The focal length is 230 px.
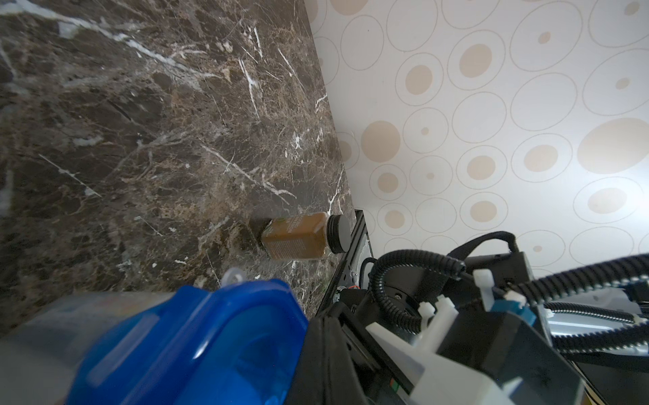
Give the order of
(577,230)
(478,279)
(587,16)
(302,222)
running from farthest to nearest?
1. (577,230)
2. (587,16)
3. (302,222)
4. (478,279)

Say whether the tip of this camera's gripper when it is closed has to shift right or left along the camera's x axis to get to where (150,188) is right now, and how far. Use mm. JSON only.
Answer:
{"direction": "left", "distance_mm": 138}

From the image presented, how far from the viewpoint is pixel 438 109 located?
1.782 feet

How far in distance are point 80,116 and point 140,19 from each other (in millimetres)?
99

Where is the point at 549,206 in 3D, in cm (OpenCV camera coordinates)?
(54.5, 0.9, 54.0)

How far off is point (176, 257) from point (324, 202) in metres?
0.31

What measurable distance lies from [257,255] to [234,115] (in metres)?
0.16

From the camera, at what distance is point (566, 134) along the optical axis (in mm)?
479

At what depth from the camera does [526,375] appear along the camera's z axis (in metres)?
0.07

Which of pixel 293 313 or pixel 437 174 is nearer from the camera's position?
pixel 293 313

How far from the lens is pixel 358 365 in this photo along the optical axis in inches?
5.59

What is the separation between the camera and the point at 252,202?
285mm

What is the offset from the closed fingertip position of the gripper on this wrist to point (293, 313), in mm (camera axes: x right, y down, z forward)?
(-13, -4, 5)

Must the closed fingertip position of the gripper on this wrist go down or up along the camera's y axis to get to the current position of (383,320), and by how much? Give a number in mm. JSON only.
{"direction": "down", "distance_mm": 32}

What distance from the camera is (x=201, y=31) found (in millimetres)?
245

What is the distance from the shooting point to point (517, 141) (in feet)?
1.68

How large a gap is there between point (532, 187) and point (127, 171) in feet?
2.43

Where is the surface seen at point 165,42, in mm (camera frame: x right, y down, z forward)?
(-142, -137, 207)

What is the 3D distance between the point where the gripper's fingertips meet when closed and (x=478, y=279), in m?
0.08

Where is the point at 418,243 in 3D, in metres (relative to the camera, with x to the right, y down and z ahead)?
(0.299, 0.119, 0.699)

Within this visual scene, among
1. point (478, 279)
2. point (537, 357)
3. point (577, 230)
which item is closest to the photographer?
point (537, 357)

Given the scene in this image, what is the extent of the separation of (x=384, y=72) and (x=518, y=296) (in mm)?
564

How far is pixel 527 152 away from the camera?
0.51 m

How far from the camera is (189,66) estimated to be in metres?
0.23

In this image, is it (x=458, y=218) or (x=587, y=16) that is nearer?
(x=587, y=16)

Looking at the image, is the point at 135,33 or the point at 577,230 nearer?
the point at 135,33
